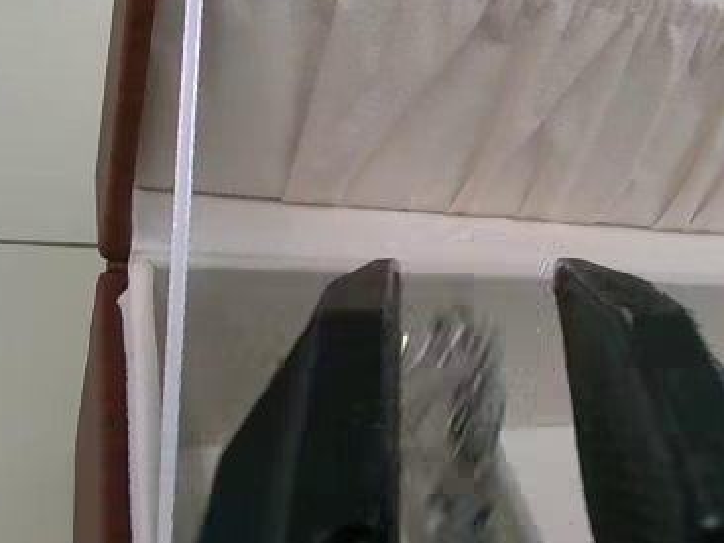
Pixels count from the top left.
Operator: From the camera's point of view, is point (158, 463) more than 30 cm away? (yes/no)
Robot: no
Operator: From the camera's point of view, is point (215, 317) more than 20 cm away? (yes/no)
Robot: no
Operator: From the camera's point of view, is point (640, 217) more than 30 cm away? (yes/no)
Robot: no
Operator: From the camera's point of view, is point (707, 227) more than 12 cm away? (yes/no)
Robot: yes
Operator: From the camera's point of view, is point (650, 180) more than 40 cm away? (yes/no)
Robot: no
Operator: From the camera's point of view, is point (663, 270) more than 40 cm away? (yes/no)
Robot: no
